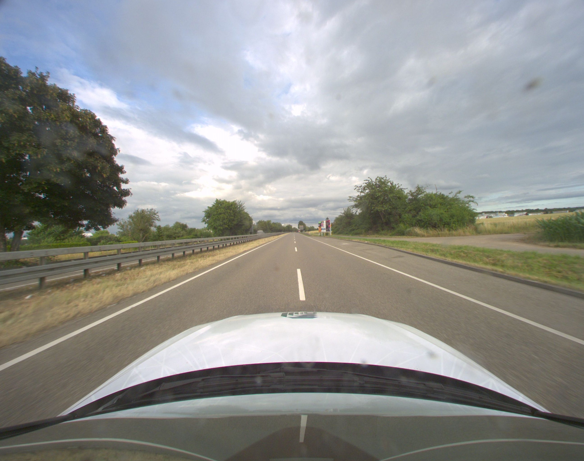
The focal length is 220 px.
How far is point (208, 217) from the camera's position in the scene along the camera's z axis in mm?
60605

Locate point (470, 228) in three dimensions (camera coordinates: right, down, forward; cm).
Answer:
(1916, -13, 2402)

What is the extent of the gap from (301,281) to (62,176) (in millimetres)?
18483

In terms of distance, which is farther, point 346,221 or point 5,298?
point 346,221

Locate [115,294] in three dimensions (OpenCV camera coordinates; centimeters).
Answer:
(-440, 156, 531)

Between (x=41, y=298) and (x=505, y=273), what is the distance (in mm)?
12003

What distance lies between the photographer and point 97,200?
19947 mm

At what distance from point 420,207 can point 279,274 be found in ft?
92.9

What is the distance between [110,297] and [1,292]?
3748 millimetres

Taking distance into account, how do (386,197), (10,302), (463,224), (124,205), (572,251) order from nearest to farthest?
(10,302)
(572,251)
(124,205)
(463,224)
(386,197)

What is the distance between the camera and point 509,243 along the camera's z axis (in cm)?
1298

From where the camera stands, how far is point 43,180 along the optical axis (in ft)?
45.8

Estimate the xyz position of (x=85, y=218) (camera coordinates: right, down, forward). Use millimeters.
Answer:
(-20237, -1019, 21016)

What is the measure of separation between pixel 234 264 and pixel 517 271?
10389 mm

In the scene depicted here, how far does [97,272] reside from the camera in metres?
8.86

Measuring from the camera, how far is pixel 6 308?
4353 millimetres

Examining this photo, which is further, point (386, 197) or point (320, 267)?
point (386, 197)

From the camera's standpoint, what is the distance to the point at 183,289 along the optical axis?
5.89 meters

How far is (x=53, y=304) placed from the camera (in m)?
4.41

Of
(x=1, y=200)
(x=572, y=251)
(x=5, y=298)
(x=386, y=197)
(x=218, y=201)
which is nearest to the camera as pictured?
(x=5, y=298)

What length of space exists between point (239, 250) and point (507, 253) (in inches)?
614

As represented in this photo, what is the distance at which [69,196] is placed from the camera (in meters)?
17.3

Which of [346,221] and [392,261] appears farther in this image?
[346,221]
